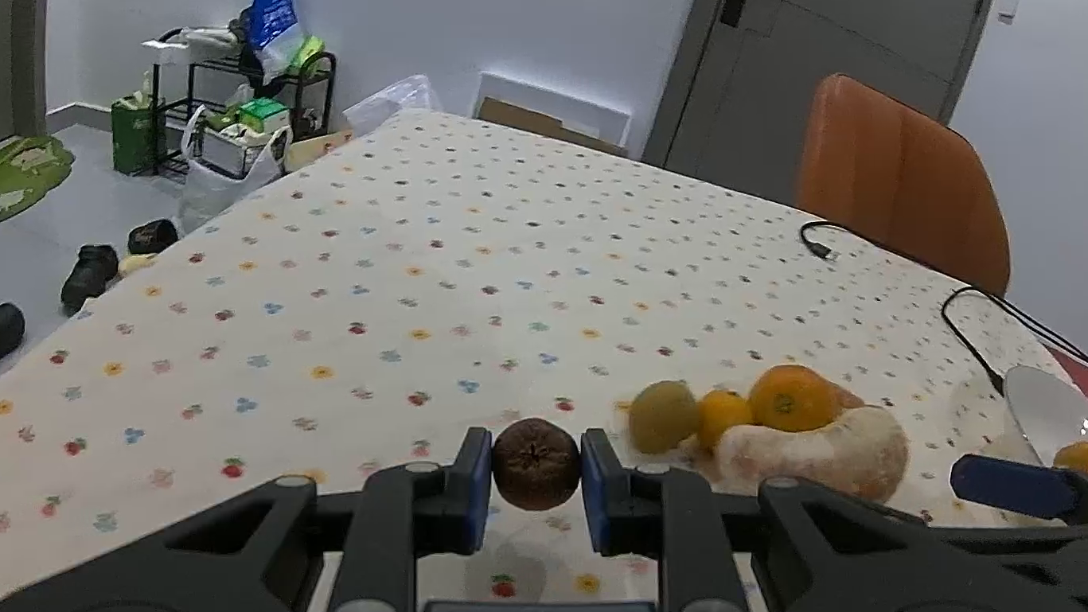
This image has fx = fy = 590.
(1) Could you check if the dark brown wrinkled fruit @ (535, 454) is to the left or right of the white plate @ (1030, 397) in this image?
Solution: left
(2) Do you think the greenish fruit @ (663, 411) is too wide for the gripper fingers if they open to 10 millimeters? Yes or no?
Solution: yes
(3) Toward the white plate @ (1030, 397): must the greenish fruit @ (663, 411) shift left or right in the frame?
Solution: right
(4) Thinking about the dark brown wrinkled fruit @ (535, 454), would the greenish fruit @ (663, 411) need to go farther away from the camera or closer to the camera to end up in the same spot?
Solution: closer
